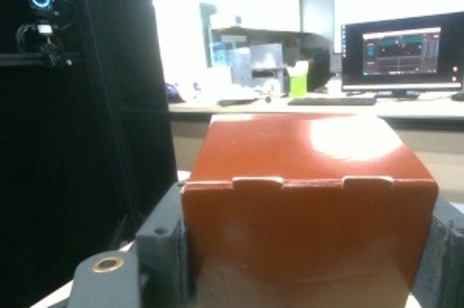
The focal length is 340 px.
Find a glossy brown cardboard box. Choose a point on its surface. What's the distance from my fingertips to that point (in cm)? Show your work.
Where the fingertips would meet: at (291, 196), depth ≈ 11.2 cm
Glossy brown cardboard box: at (309, 192), depth ≈ 7.4 cm
Ahead = object depth - fingertip depth = 7.4 - 11.2 = -3.8 cm
Right of the fingertips ≈ 0.1 cm
Down from the fingertips ≈ -0.3 cm
Straight-line distance = √(ahead² + right² + down²) = √((-3.8)² + 0.1² + (-0.3)²) = 3.8 cm
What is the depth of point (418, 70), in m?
1.735
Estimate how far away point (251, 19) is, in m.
4.096
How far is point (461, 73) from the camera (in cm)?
165.3
